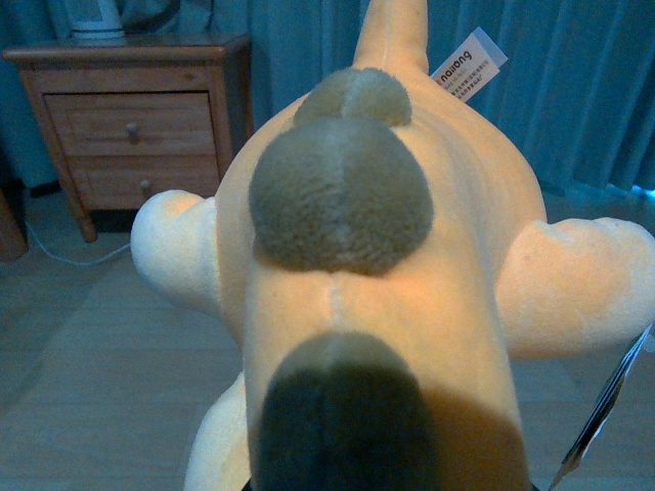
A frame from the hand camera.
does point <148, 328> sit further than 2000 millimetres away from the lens No.
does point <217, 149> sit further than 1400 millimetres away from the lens No.
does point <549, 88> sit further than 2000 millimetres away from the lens No.
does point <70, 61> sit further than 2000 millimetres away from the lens No.
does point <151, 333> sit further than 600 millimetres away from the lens Yes.
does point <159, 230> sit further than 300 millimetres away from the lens No.
